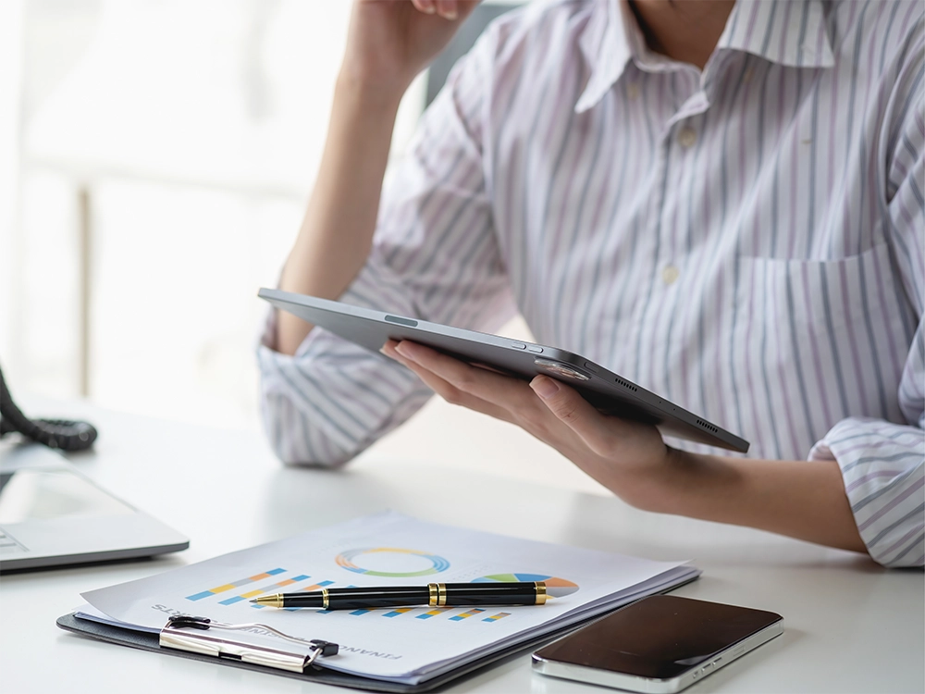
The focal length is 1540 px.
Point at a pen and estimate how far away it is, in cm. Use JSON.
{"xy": [412, 595], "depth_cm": 73.3}
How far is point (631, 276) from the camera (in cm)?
115.3
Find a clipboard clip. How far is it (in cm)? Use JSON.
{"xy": [242, 650], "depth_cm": 67.9}
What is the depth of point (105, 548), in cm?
83.1
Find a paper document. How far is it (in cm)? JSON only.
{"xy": [391, 563], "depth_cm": 81.1}
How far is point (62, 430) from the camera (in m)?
1.143
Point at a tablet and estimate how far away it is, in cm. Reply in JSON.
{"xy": [510, 363], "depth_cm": 79.3}
